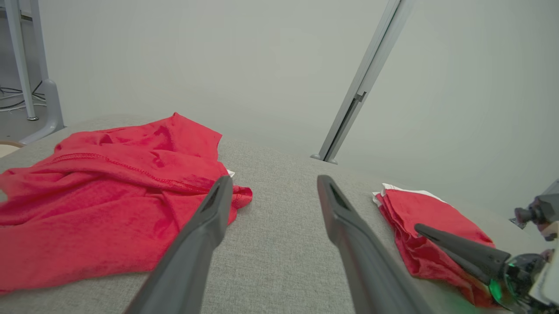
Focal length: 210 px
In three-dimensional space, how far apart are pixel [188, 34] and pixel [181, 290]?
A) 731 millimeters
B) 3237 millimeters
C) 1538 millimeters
A
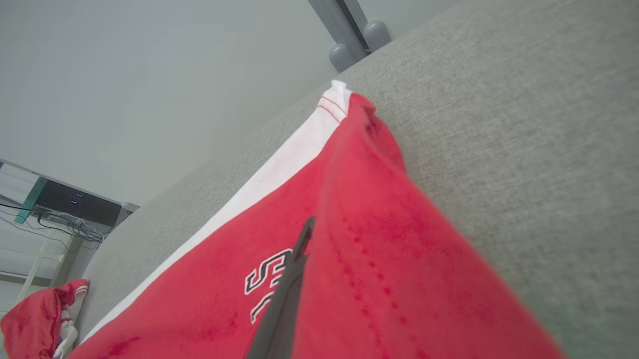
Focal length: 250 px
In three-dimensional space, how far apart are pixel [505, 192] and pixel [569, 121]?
28 millimeters
